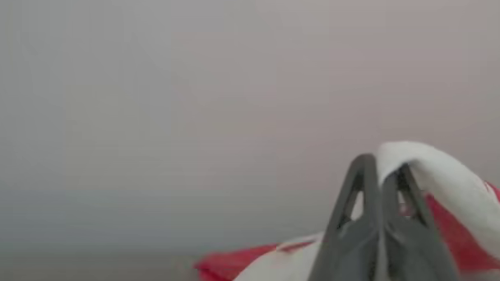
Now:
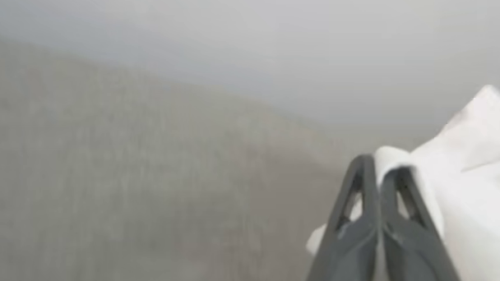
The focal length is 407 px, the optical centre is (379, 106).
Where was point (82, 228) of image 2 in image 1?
out of view
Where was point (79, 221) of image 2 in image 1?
out of view
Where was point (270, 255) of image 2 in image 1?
out of view
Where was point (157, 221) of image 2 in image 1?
out of view
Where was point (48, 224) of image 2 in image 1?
out of view
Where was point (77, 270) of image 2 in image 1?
out of view
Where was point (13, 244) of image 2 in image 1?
out of view
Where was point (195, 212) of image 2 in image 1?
out of view
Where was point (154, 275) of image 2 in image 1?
out of view
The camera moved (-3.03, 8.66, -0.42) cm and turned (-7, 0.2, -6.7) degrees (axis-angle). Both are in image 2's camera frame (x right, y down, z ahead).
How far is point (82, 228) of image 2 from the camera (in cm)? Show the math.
Same point in image 1: out of view, so can't triangulate
Estimated depth: about 20.4 cm
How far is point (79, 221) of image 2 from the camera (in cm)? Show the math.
Same point in image 1: out of view, so can't triangulate
Estimated depth: about 20.5 cm
